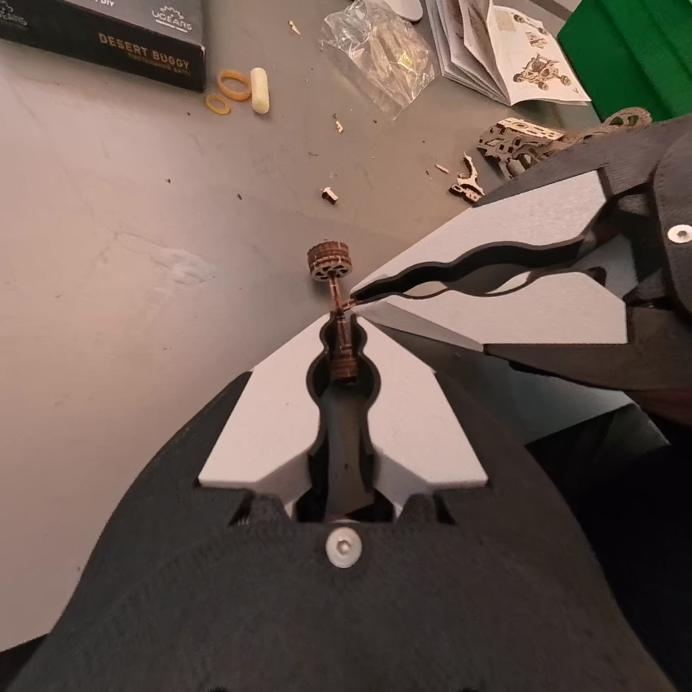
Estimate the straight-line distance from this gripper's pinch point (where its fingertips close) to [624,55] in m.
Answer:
0.536

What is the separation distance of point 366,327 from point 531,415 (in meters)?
0.147

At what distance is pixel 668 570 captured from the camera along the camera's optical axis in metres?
0.128

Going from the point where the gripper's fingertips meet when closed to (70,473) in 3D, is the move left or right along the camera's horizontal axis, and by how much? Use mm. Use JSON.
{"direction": "left", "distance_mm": 97}

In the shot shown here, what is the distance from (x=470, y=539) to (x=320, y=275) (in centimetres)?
12.6

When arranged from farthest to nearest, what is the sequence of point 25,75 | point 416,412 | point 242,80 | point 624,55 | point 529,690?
point 624,55
point 242,80
point 25,75
point 416,412
point 529,690

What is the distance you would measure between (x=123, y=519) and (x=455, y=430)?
2.94 inches

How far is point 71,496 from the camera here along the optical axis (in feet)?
0.330

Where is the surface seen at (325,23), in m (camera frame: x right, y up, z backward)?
(-0.016, 0.242, -0.218)

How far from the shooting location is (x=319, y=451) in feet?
0.235

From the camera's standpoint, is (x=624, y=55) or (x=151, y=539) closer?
(x=151, y=539)

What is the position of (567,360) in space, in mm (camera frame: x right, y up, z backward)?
(73, -5, -96)

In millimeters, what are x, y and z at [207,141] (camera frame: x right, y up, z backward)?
(-77, 114, -161)

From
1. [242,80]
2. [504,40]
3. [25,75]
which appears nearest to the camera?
[25,75]

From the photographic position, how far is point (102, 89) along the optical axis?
0.483 feet

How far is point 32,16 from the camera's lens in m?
0.131

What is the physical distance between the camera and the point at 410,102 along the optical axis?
0.800ft

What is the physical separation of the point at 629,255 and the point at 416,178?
155 mm

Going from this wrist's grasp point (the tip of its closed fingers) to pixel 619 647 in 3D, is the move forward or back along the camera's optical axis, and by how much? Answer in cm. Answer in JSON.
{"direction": "back", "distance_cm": 11.0}

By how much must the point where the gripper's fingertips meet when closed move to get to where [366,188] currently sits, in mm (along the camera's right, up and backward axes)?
(14, 91, -45)

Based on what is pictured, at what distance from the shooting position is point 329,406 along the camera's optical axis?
144 mm

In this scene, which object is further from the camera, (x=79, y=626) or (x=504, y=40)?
(x=504, y=40)

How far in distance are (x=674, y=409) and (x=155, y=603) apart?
19.2 cm

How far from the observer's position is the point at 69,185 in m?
0.129

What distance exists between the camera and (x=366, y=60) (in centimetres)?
22.6

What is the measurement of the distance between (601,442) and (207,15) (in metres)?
0.397
